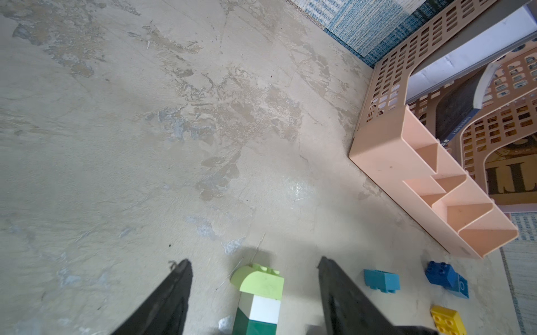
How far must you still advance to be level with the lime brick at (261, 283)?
2.1 inches
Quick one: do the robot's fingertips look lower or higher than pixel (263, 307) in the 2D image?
Higher
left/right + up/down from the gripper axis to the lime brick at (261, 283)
Right by 0.1 inches, then down by 3.8 inches
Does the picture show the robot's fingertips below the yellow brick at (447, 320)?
Nope
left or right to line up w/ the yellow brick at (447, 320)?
Right
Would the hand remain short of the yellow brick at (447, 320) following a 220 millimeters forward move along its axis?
Nope
